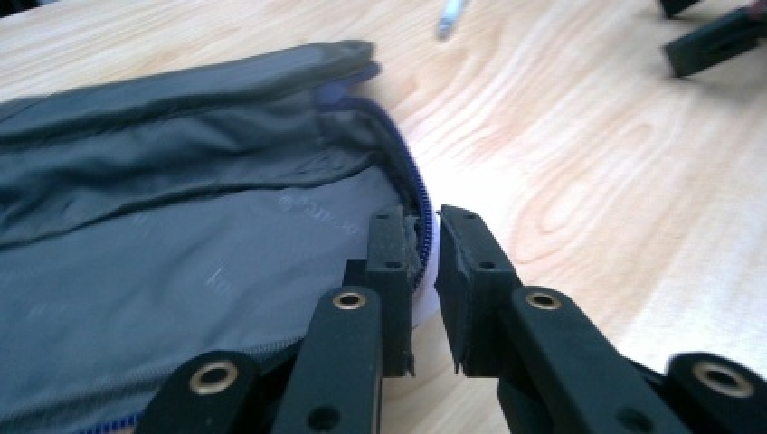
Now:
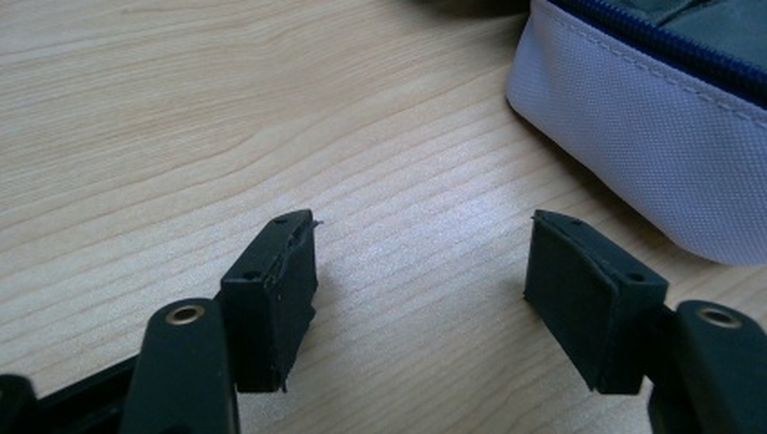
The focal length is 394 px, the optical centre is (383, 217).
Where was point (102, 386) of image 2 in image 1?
on the gripper
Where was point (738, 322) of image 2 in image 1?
on the gripper
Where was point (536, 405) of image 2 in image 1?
out of view
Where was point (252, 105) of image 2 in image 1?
out of view
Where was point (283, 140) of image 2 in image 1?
out of view
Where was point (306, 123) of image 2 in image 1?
out of view
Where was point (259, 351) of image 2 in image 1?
on the gripper
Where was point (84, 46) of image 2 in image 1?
out of view
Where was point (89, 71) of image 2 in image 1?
out of view
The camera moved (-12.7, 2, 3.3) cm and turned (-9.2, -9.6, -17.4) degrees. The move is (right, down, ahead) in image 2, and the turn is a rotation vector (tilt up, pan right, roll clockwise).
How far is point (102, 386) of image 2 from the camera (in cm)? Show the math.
Same point in image 1: it moves with the camera, so can't triangulate
Depth by eye ≈ 6.1 cm
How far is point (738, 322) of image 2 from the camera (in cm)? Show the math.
Same point in image 1: it moves with the camera, so can't triangulate
Depth by eye ≈ 5.9 cm
